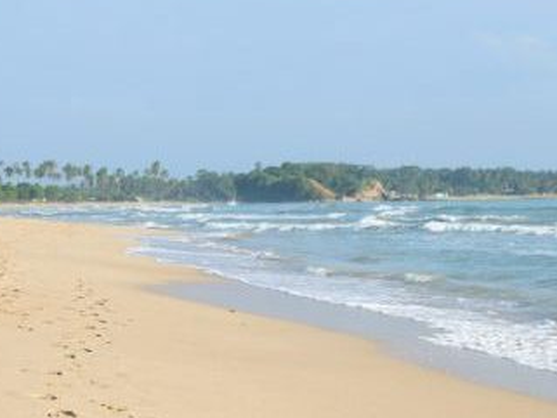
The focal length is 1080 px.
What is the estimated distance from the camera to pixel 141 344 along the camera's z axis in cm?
810

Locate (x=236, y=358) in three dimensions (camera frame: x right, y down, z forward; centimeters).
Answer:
(-31, 110, 803)

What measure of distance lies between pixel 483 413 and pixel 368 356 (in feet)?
7.63

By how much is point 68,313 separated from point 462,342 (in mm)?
3455

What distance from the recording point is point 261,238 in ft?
107

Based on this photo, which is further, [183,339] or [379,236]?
[379,236]

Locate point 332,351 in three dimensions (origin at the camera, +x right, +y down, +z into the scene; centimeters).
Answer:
(42, 114, 882)

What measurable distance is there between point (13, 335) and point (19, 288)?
4.25m

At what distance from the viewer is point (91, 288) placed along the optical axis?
13.0 m

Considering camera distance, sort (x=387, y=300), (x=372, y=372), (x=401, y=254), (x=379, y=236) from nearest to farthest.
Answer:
1. (x=372, y=372)
2. (x=387, y=300)
3. (x=401, y=254)
4. (x=379, y=236)

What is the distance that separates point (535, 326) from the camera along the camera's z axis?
10.8 metres

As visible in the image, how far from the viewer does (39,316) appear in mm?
9072

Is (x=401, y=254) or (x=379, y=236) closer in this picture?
(x=401, y=254)

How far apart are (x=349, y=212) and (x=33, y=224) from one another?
3525cm

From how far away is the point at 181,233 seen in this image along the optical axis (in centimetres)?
3739

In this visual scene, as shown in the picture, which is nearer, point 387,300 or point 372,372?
point 372,372

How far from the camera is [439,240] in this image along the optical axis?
29517mm

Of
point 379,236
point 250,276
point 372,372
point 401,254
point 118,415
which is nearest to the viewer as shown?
point 118,415

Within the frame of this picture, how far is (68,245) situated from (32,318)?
53.8 feet

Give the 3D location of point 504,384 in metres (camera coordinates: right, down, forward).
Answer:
(1.47, 1.17, 7.51)

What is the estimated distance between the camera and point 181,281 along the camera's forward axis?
1560 centimetres

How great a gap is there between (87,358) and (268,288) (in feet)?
26.0

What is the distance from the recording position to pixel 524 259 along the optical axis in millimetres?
20436
